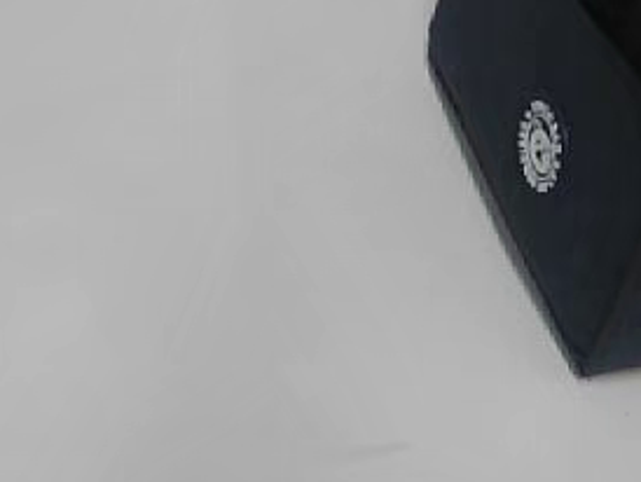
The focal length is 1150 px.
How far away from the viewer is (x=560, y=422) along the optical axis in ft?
1.353

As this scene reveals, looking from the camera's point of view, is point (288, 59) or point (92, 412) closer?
point (92, 412)

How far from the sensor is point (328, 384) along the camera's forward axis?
440 millimetres

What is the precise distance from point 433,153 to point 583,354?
0.470ft

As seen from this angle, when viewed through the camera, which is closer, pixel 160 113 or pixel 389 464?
pixel 389 464

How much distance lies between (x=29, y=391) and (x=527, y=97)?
22.4cm

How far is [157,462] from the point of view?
0.428 m

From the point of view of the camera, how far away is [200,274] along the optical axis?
490 millimetres

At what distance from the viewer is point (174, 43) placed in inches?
23.78

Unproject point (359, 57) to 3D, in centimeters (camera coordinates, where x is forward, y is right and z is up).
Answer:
(57.5, 1.9, 9.1)

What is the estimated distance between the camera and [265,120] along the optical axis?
1.811ft

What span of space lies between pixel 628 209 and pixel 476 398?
0.102 m

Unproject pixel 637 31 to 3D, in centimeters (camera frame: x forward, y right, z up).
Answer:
(35.1, 9.8, 6.5)

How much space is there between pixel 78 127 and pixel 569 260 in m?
0.266

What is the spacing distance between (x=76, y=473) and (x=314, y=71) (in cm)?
23.7

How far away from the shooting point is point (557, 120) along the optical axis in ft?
1.344

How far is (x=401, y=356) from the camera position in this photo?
0.444 meters

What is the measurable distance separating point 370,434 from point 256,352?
62 mm

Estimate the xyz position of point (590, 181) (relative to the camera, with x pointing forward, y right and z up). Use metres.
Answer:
(0.387, 0.092, 0.020)

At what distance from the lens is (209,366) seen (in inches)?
17.92
